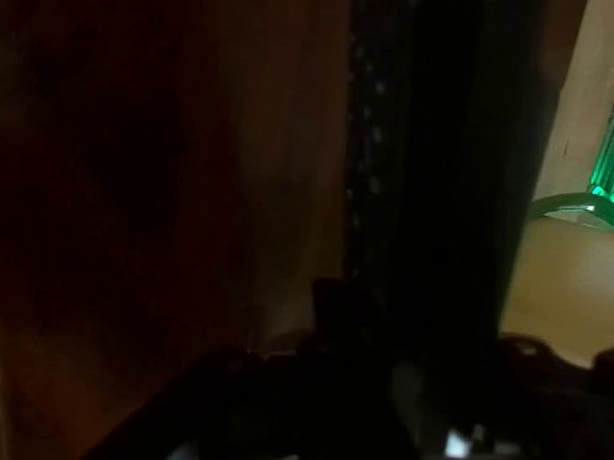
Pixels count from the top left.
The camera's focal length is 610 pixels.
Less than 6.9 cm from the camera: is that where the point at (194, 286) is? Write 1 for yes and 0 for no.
0
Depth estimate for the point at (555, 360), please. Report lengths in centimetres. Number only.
12.6
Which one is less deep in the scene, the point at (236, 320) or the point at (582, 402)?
point at (582, 402)
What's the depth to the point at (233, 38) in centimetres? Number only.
13.3
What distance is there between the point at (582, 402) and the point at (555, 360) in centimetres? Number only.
2.5
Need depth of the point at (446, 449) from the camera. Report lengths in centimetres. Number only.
13.0
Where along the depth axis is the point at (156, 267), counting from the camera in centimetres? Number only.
14.2
